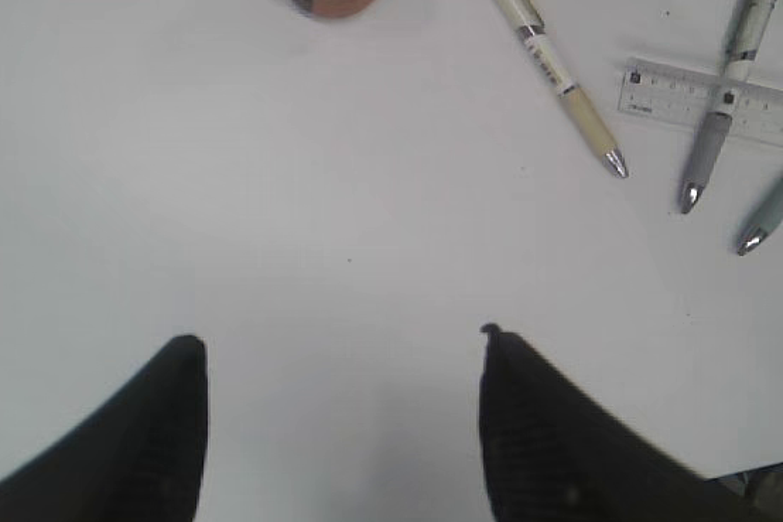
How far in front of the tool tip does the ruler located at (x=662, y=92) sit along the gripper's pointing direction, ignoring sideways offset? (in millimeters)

270

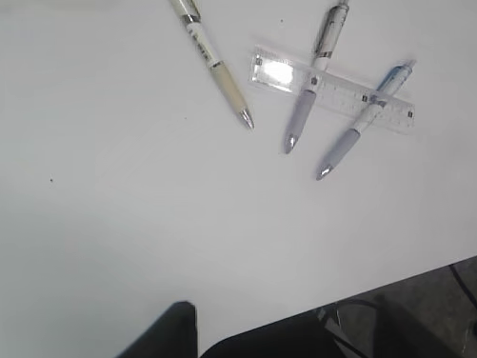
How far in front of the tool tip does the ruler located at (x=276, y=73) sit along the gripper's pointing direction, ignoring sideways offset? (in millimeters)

301

